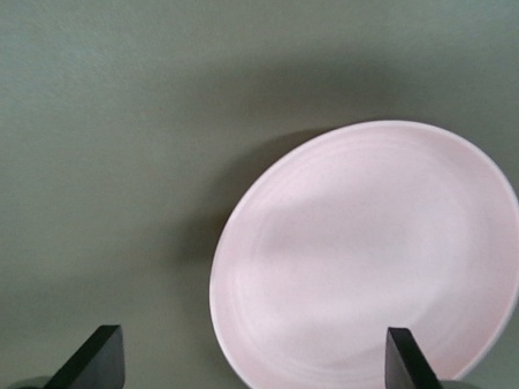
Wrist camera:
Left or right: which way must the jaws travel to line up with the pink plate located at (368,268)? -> right
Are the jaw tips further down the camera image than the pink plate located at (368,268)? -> yes
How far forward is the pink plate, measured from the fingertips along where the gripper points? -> approx. 13.6 cm
